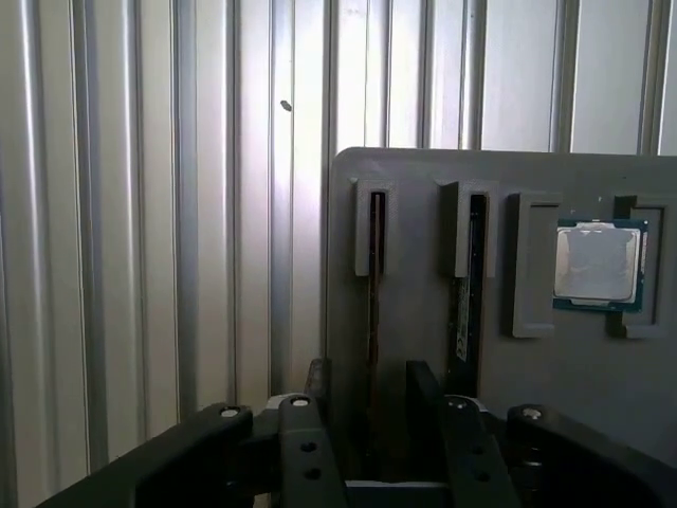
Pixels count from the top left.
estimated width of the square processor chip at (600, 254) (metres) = 0.03
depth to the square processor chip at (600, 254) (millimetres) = 165
